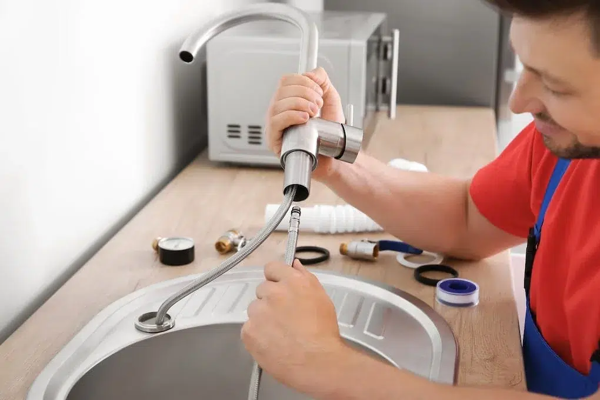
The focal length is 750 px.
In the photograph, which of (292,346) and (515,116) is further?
(515,116)

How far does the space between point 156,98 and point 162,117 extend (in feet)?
0.18

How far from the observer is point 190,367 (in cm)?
105

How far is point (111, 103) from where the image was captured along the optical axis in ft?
4.18

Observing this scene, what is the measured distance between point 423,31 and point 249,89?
90cm

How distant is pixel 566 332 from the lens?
954 mm

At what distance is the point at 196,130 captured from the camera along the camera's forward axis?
1.79 metres

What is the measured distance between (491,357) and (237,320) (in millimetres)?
337

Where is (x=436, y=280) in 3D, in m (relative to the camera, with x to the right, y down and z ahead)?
(0.20, 0.12, 1.09)

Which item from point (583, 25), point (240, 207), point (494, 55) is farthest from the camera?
point (494, 55)

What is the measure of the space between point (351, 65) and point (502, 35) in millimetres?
933

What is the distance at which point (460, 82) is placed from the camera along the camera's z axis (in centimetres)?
229

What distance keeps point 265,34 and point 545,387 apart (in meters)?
0.96

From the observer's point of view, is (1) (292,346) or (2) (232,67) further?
(2) (232,67)

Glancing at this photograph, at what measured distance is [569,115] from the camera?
29.4 inches

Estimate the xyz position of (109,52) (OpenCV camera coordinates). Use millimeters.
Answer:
(-318, -246, 1250)

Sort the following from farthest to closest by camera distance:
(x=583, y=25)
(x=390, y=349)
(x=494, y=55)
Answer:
(x=494, y=55) → (x=390, y=349) → (x=583, y=25)

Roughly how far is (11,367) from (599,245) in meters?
0.70

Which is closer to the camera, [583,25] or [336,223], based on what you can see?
[583,25]

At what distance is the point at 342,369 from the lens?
0.75 meters

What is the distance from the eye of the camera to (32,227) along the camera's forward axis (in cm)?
105

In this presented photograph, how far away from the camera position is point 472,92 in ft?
7.49

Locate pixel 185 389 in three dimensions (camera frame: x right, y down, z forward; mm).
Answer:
(-160, 265, 1046)
